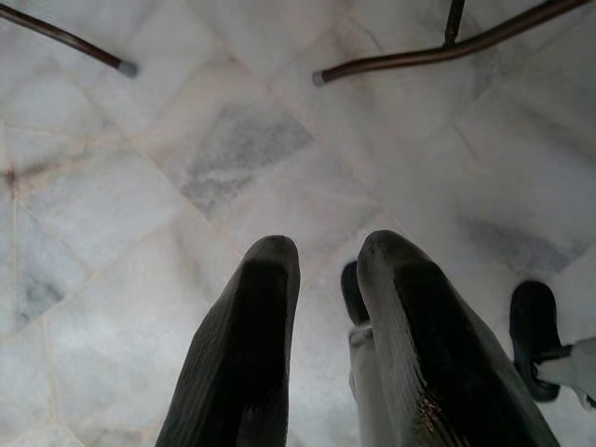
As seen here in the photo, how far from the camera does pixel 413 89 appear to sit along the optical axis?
705 millimetres

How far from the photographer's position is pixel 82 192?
0.744 meters

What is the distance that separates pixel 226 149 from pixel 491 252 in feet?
1.717

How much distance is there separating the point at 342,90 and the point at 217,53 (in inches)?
10.17

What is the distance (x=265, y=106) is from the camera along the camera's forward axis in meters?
0.724

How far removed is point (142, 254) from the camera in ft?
2.375

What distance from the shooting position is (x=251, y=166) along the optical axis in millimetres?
718

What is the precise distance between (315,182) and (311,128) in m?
0.102

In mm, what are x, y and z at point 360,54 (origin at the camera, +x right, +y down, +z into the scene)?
(115, -320, 717)

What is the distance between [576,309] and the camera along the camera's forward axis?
2.159ft

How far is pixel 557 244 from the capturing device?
668 mm

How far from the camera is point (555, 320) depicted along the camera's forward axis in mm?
635

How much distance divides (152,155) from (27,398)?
1.726ft

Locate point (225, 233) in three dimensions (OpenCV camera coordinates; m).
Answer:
(-0.141, 0.020, 0.713)

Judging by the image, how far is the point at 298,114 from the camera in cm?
71.7

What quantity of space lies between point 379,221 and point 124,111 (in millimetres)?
545

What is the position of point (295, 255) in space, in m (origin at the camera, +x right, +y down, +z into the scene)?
(-0.001, 0.010, 0.114)

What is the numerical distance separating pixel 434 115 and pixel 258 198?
36.3 centimetres
